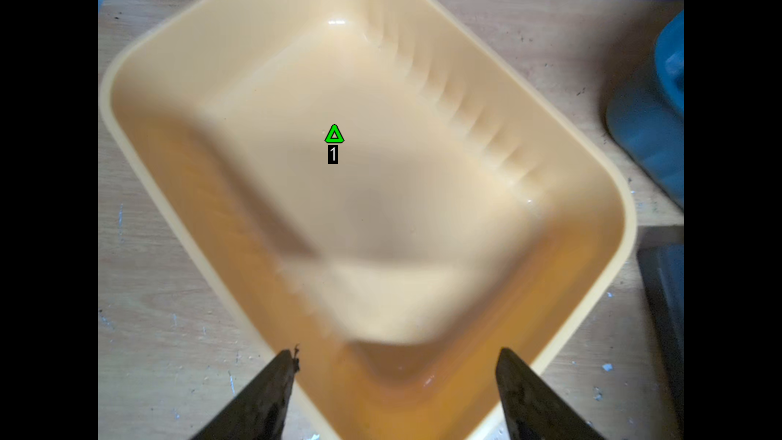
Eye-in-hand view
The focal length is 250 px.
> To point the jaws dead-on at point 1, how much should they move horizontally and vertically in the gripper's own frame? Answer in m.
0.054 to the left; 0.053 up
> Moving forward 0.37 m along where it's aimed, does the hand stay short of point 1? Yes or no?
no
